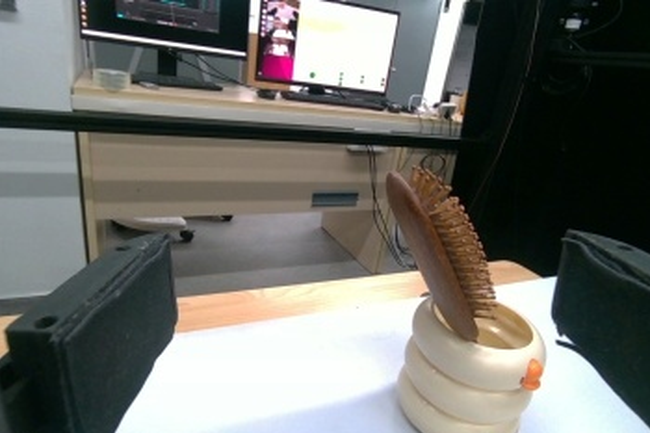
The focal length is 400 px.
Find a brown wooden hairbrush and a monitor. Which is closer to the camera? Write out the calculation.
Brown wooden hairbrush: pixel (433, 218), depth ~ 24.9 cm
Monitor: pixel (325, 41), depth ~ 170.8 cm
Depths: 24.9 < 170.8
Closer to the camera: brown wooden hairbrush
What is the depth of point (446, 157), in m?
1.76
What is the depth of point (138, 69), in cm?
187.1
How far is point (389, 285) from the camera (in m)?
0.60
